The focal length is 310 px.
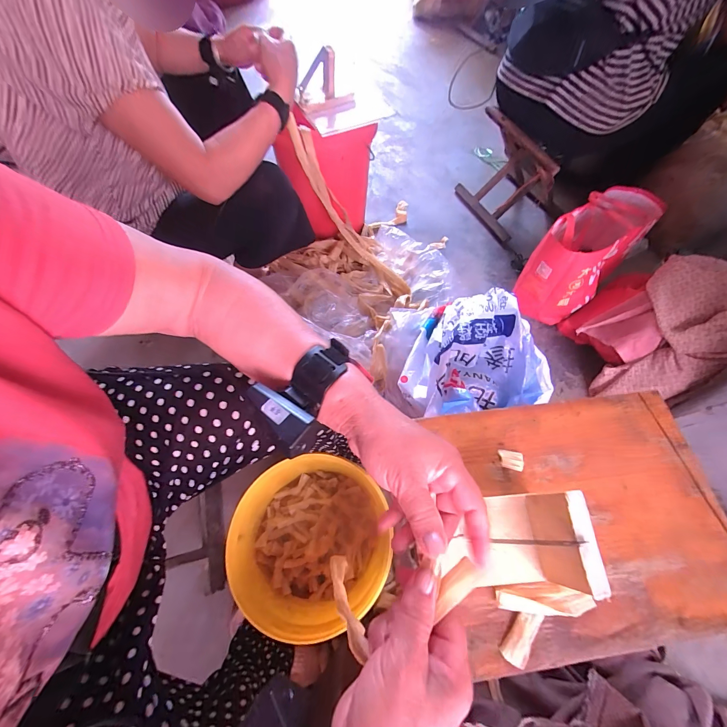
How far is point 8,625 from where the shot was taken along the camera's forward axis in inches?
7.05

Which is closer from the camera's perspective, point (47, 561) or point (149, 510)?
point (47, 561)

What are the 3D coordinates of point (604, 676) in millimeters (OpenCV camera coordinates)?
(357, 464, 457)

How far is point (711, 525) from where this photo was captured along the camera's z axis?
1.065 ft

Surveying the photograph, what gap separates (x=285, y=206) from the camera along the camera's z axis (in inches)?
26.22

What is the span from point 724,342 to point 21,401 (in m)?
0.989

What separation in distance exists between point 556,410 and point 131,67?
0.733 m

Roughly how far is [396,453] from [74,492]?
0.220m

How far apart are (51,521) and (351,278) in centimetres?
74.5

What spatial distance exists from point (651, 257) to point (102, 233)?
1.514m

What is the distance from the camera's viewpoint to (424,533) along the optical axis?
0.213 metres

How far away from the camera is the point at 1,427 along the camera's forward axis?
16.1 cm

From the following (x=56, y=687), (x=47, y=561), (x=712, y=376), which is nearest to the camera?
(x=47, y=561)

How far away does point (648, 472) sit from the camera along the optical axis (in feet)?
1.140

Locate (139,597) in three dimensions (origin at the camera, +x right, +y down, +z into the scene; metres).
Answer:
(-0.252, 0.263, 0.347)

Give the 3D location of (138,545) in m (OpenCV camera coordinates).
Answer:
(-0.238, 0.192, 0.326)

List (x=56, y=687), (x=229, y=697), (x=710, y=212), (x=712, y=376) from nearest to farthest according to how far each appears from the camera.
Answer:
(x=56, y=687) < (x=229, y=697) < (x=712, y=376) < (x=710, y=212)

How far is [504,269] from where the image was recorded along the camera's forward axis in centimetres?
96.4

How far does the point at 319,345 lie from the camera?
27.3cm

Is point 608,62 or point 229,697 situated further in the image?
point 608,62

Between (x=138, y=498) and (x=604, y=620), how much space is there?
1.584 ft

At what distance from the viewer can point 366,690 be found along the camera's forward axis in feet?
0.594

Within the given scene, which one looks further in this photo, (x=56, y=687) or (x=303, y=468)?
(x=303, y=468)
